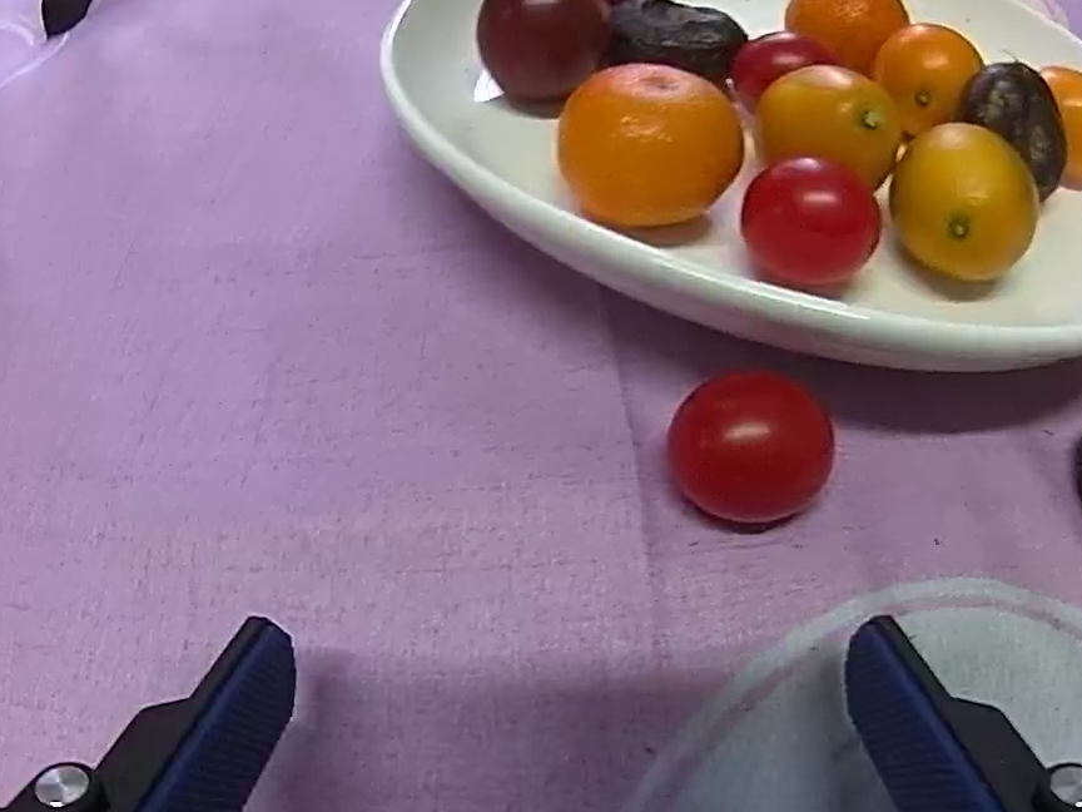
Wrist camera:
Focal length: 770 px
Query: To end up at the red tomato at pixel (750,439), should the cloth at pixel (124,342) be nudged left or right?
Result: right
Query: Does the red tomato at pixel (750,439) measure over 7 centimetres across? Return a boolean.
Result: false
